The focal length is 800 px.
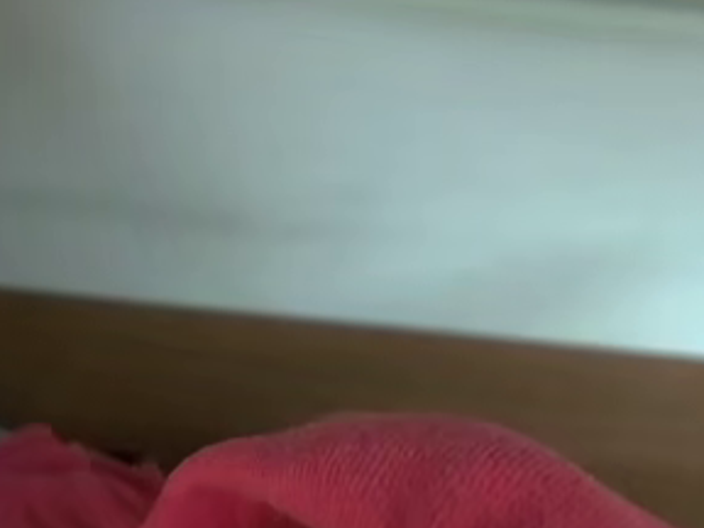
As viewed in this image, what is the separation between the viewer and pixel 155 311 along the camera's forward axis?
2.823 feet

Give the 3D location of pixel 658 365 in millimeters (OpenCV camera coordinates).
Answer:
(326, 108, 815)

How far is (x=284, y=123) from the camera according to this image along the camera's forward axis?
0.68m

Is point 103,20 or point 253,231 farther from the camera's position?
point 253,231

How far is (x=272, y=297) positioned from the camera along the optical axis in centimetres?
84.1

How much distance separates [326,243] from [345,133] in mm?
132

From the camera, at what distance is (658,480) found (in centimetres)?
71.6

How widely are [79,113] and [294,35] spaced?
211 mm

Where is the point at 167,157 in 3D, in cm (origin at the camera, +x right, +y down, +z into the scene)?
(-16.2, -9.5, 72.9)

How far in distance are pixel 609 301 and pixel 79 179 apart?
52.4 cm

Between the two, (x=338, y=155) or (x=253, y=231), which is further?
(x=253, y=231)

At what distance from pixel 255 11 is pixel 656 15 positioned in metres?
0.30

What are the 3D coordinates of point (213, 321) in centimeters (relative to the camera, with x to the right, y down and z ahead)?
(-14.0, 5.9, 85.0)

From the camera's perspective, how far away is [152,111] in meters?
0.70

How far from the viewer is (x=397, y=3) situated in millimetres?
593

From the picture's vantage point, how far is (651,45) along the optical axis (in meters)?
0.58

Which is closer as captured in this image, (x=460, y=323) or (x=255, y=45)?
(x=255, y=45)

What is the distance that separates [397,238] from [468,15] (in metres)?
0.24

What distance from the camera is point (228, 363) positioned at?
0.81 m

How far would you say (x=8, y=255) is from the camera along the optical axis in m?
0.85

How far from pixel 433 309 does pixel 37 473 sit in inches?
15.52

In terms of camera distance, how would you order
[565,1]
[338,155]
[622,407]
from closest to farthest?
[565,1], [338,155], [622,407]

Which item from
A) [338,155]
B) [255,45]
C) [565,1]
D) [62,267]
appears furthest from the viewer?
[62,267]
